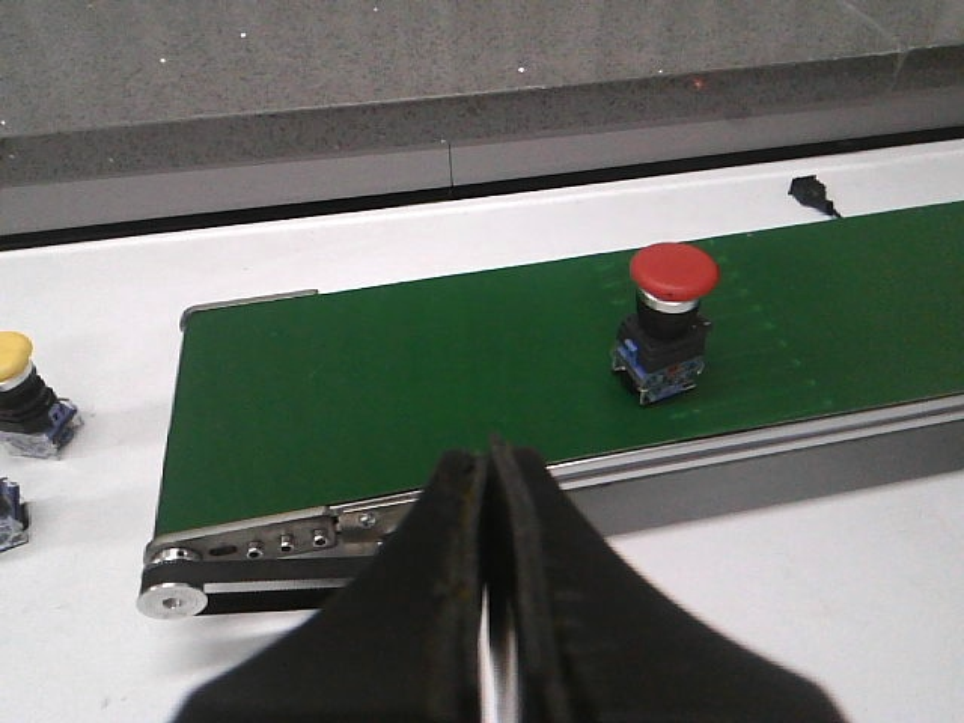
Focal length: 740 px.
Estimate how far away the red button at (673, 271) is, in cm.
32.8
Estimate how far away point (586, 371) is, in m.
0.392
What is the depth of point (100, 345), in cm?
51.2
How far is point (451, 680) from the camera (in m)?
0.061
